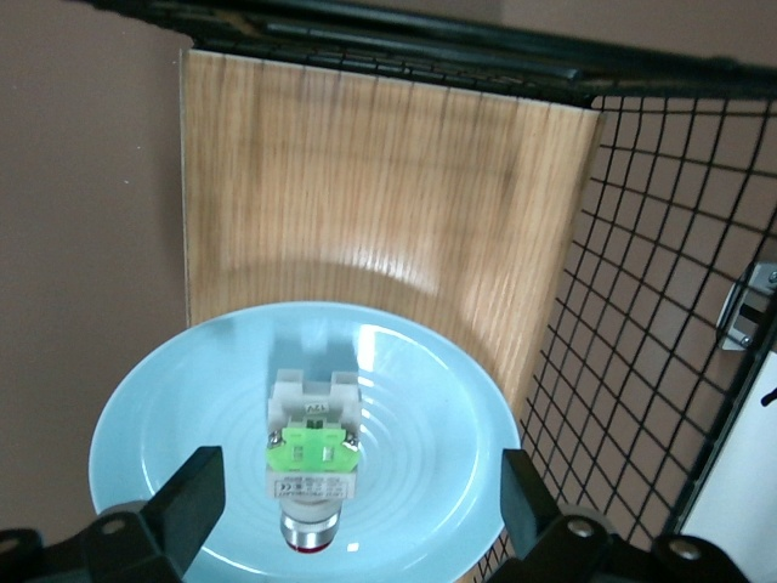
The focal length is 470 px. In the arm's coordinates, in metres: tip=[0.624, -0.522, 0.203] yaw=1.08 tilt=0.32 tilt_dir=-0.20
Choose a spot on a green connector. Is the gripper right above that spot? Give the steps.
Green connector: at (306, 450)
Where the gripper would land: (359, 424)
Offset right in the picture ≈ -0.021 m
Offset up in the picture ≈ -0.005 m
Picture right, in the arm's axes = (cos(yaw), sin(yaw)) = (cos(1.08), sin(1.08)) = (0.471, 0.882)
Picture up, in the arm's axes = (-sin(yaw), cos(yaw)) = (-0.882, 0.471)
Move = offset right × picture right + offset up × picture up = -0.021 × (0.471, 0.882) + (-0.005) × (-0.882, 0.471) = (-0.005, -0.021) m
Goal = tip + move = (0.624, -0.522) + (-0.005, -0.021) = (0.619, -0.543) m
Length of the move = √((-0.005)² + (-0.021)²) = 0.022 m
Lined up (within 0.02 m)? 0.022 ≥ 0.02, so no
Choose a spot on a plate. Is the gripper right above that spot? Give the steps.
Plate: at (421, 519)
Where the gripper would land: (359, 424)
Offset right in the picture ≈ 0.029 m
Offset up in the picture ≈ -0.078 m
Picture right, in the arm's axes = (cos(yaw), sin(yaw)) = (cos(1.08), sin(1.08)) = (0.471, 0.882)
Picture up, in the arm's axes = (-sin(yaw), cos(yaw)) = (-0.882, 0.471)
Move = offset right × picture right + offset up × picture up = 0.029 × (0.471, 0.882) + (-0.078) × (-0.882, 0.471) = (0.082, -0.011) m
Goal = tip + move = (0.624, -0.522) + (0.082, -0.011) = (0.706, -0.533) m
Length of the move = √(0.082² + (-0.011)²) = 0.083 m
Lined up (within 0.02 m)? 0.083 ≥ 0.02, so no
